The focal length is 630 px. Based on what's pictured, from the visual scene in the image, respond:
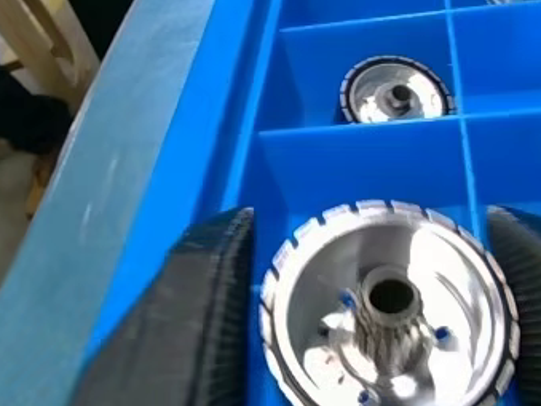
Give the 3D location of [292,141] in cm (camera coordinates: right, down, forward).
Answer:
(0.6, -1.6, 16.3)

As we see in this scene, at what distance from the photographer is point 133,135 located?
0.240m

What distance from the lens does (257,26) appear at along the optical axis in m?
0.190

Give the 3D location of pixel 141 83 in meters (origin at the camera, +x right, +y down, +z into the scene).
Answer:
(-0.054, -0.050, 0.262)

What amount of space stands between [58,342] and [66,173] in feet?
0.236

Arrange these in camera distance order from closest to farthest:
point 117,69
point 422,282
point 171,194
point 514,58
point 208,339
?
point 208,339, point 422,282, point 171,194, point 514,58, point 117,69

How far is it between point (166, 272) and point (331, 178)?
3.78 inches

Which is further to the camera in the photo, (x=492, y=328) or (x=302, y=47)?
(x=302, y=47)

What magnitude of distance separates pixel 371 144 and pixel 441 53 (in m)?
0.051

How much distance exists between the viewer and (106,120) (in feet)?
0.825

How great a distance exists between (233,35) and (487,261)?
0.378 ft

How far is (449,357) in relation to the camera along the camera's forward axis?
0.084 m

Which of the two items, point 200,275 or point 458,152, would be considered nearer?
point 200,275

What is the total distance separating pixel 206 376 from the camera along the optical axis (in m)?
0.064

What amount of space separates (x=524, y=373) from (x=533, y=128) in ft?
0.284

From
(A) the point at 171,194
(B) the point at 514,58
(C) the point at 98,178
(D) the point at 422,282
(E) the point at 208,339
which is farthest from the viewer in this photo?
(C) the point at 98,178

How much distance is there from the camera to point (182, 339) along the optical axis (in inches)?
2.67

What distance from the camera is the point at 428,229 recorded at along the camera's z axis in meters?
0.093

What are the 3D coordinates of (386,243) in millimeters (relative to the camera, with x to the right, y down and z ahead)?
(18, 6, 94)

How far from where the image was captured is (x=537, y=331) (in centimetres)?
8.1

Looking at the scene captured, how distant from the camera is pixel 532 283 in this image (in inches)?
3.33

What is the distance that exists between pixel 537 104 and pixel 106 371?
16.7 cm
